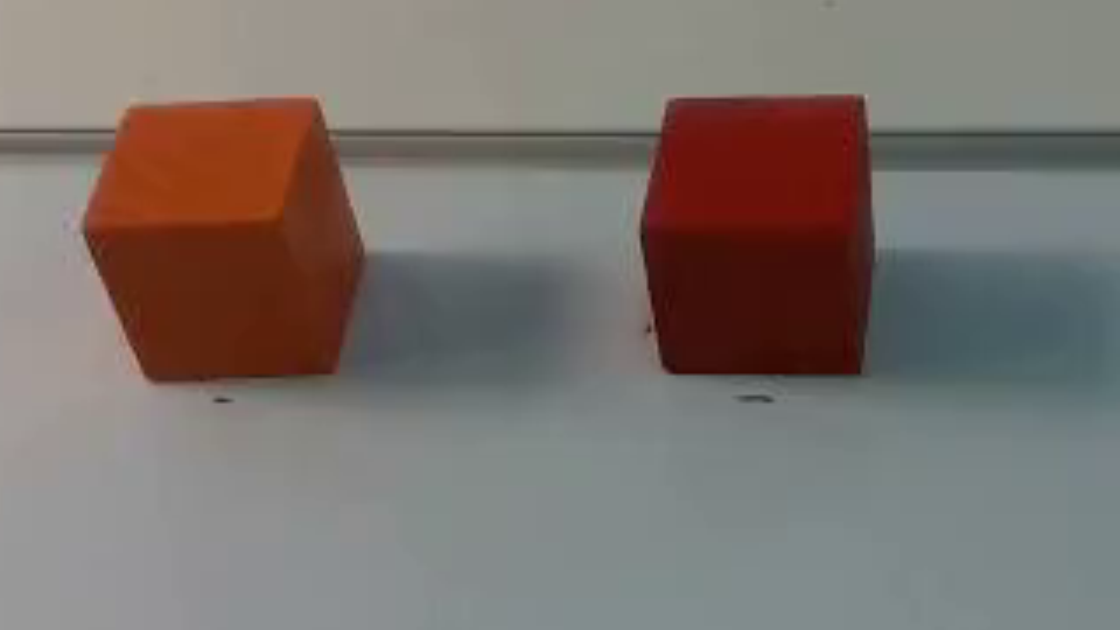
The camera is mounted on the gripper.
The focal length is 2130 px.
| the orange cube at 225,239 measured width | 7 cm. |
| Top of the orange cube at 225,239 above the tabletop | 6 cm. |
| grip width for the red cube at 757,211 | 5 cm. |
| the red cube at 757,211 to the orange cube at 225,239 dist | 13 cm. |
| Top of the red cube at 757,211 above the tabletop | 6 cm. |
